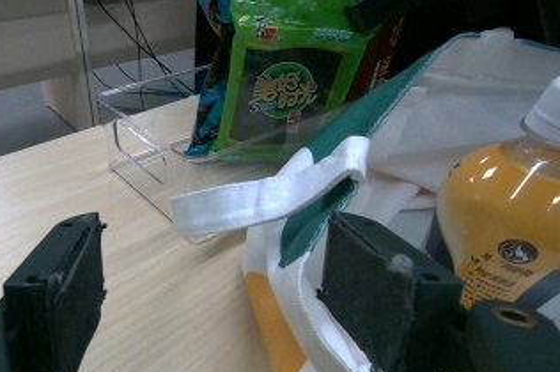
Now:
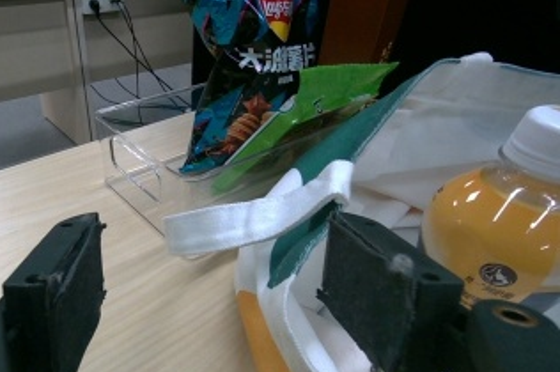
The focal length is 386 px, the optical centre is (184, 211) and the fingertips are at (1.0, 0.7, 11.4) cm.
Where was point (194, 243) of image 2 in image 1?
[202, 223]
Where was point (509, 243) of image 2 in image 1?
[530, 218]
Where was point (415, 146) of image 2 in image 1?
[428, 125]
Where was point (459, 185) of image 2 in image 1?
[476, 160]
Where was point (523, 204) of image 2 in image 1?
[546, 178]
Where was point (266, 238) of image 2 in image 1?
[278, 217]
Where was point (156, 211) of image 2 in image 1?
[162, 195]
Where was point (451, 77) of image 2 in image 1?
[469, 53]
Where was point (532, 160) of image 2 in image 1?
[557, 130]
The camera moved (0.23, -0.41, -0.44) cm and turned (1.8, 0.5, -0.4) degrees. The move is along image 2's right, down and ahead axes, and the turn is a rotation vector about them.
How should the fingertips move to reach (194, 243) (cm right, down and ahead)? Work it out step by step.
Match in image 1: (202, 223)
Lens distortion: small
Corrected for the turn = (202, 223) rotated by (-1.8, -0.5, 0.4) degrees = (199, 235)
Disparity in y = 235 − 243 = -8 px, too small to triangulate
Depth by eye ≈ 21.1 cm
Right of the camera = (x − centre x) × depth ÷ focal length = (194 − 184) × 21.1 ÷ 386 = 0.5 cm
Down from the camera = (y − centre y) × depth ÷ focal length = (243 − 211) × 21.1 ÷ 386 = 1.7 cm
Offset = (right, down, depth) − fingertips = (0.5, 1.7, 21.1) − (1.0, 0.7, 11.4) = (-0.5, 1.0, 9.7) cm
Would closing now pinch that exact spot? no
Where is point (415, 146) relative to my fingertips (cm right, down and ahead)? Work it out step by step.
Match in image 1: (428, 125)
Lens distortion: small
Corrected for the turn = (428, 125) rotated by (-1.8, -0.5, 0.4) degrees = (422, 140)
Disparity in x = 422 − 415 = 7 px, too small to triangulate
Depth by eye ≈ 29.5 cm
Right of the camera = (x − centre x) × depth ÷ focal length = (415 − 184) × 29.5 ÷ 386 = 17.7 cm
Down from the camera = (y − centre y) × depth ÷ focal length = (146 − 211) × 29.5 ÷ 386 = -5.0 cm
Offset = (right, down, depth) − fingertips = (17.7, -5.0, 29.5) − (1.0, 0.7, 11.4) = (16.7, -5.7, 18.1) cm
Would closing now pinch that exact spot? no
